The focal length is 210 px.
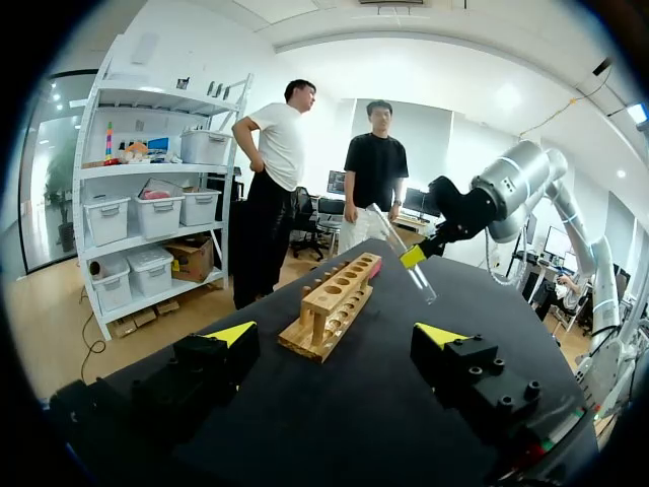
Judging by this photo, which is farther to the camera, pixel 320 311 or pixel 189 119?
pixel 189 119

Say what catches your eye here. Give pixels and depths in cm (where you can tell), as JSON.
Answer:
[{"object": "rack", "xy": [335, 309]}, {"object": "tube", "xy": [423, 284], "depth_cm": 33.6}]

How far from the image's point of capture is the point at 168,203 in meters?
0.906

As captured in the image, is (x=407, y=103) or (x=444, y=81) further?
(x=407, y=103)

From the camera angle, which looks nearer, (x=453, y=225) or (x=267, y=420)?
(x=267, y=420)

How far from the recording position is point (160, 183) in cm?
84.1

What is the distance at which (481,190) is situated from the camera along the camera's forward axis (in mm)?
286

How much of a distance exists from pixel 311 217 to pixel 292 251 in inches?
20.90

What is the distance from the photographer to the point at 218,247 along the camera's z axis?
5.203 feet

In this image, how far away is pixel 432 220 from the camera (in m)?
2.588

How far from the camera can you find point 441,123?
2.222 m

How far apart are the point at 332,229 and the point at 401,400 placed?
78.28 inches

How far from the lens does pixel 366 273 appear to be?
0.343m

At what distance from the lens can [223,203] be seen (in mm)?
1424

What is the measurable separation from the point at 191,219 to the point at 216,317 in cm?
68.8

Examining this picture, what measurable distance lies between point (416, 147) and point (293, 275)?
88.12 inches

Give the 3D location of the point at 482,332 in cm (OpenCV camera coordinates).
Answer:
(30.8, 17.6, 34.2)

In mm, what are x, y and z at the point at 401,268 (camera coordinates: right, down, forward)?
(210, 65, 653)
